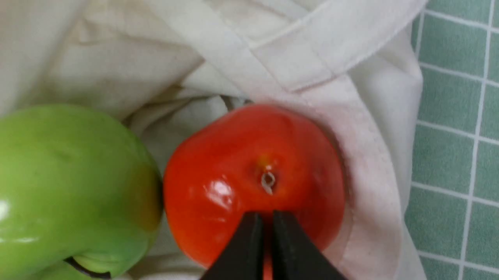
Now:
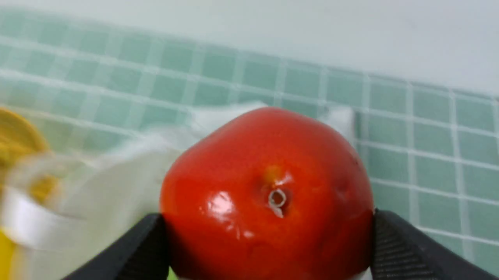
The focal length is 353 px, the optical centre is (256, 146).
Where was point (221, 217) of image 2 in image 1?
moved
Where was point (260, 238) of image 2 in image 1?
moved
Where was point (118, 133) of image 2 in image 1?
out of view
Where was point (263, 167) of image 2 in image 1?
moved
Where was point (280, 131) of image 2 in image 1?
moved
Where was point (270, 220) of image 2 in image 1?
moved
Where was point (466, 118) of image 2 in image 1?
out of view
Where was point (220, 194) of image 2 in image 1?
moved
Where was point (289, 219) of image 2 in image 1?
moved
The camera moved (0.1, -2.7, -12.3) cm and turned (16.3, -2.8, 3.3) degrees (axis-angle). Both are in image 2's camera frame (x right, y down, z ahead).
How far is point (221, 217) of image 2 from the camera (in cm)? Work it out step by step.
In image 1: it moved, so can't triangulate
Depth ≈ 9.2 cm
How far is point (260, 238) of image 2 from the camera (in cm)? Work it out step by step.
In image 1: it moved, so can't triangulate
Depth ≈ 8.9 cm
